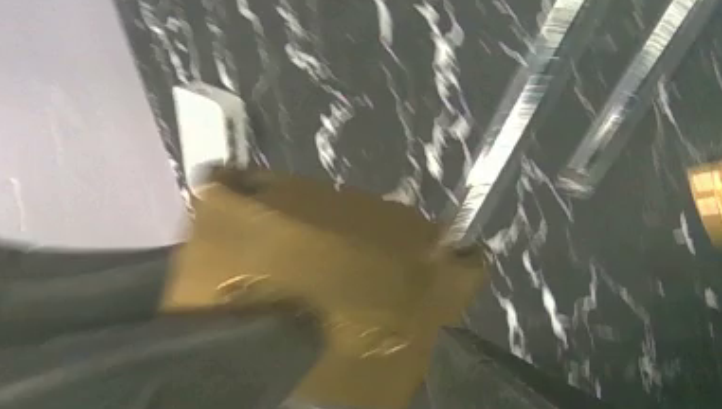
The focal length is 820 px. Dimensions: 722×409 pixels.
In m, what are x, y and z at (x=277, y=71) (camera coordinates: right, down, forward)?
(-0.065, -0.101, 0.627)

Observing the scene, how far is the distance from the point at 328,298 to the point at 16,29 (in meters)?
0.733

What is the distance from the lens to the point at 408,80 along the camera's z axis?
1.753 feet

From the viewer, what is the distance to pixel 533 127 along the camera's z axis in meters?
0.479

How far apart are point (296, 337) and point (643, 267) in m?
0.339

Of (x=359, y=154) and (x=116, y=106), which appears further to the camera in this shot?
(x=116, y=106)

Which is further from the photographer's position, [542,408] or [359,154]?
[359,154]

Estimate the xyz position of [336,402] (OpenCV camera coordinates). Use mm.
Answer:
(-5, 41, 171)

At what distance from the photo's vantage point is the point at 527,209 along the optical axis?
50.0cm

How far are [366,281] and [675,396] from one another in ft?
1.212

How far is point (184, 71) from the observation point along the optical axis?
726mm

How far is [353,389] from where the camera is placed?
0.555ft

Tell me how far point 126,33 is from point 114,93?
8.6 cm

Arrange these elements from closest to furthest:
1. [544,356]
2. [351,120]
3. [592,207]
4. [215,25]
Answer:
1. [592,207]
2. [544,356]
3. [351,120]
4. [215,25]

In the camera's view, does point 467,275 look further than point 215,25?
No

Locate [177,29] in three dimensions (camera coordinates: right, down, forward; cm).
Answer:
(-16.1, -15.4, 70.9)

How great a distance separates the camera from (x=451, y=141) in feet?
1.726

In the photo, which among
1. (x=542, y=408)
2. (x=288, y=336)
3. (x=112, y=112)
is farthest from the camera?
(x=112, y=112)

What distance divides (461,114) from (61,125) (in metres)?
0.468

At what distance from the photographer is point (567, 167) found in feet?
1.549

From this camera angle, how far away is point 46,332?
18.2 centimetres

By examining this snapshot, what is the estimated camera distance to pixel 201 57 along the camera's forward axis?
27.50 inches

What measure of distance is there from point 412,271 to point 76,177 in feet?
2.373
